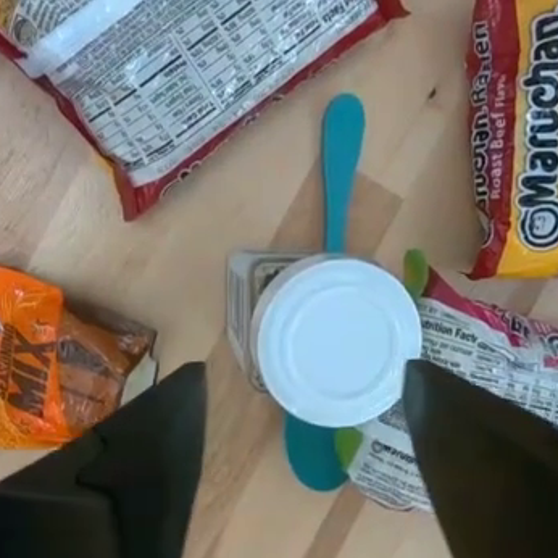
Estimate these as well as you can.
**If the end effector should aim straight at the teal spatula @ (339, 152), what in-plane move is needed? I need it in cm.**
2.3 to the right and 3.5 up

